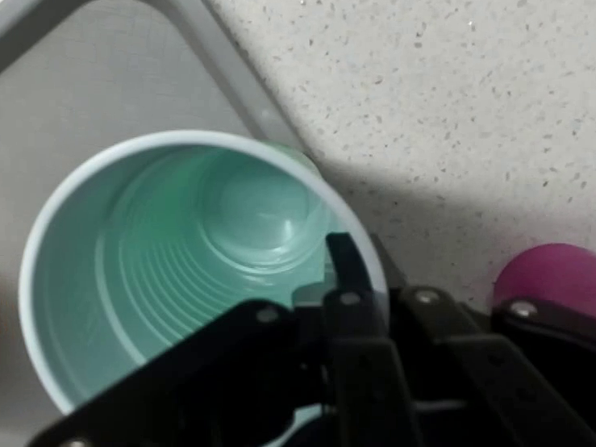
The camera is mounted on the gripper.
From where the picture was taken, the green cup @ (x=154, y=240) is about 21.3 centimetres away.
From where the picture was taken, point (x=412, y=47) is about 27.4 centimetres away.
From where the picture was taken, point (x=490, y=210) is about 29.6 centimetres away.
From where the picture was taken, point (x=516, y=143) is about 28.5 centimetres away.
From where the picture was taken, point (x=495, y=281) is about 30.8 centimetres away.
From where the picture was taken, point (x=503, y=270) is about 30.5 centimetres away.
